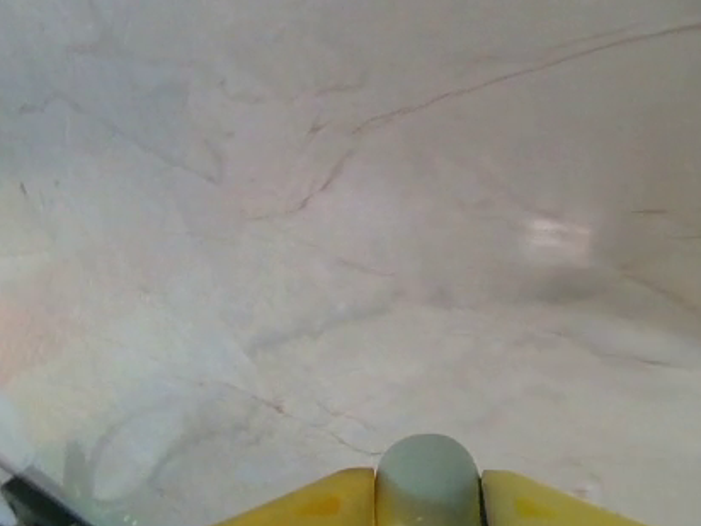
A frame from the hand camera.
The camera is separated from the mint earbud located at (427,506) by 84 mm.
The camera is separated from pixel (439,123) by 111 mm.
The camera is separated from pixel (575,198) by 101 mm.
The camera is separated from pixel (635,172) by 93 mm.
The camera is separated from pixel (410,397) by 149 mm.
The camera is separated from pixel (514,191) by 107 mm.
